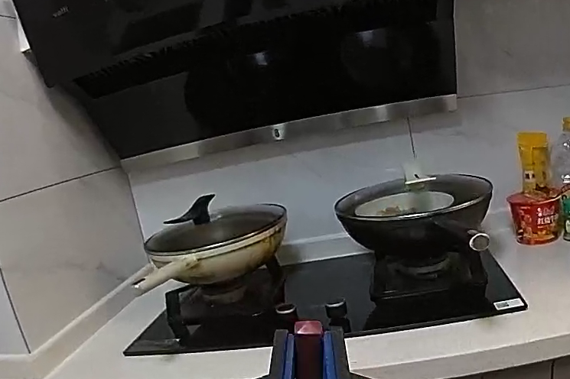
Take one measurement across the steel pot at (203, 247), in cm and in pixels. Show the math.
Actual size ≈ 30.5 cm
Edge pixels: (144, 245), (284, 232)
Size in the image = √((284 - 144)² + (245 - 232)²) = 141 px
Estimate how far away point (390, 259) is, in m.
1.001
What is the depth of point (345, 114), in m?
1.126
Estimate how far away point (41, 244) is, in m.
0.893
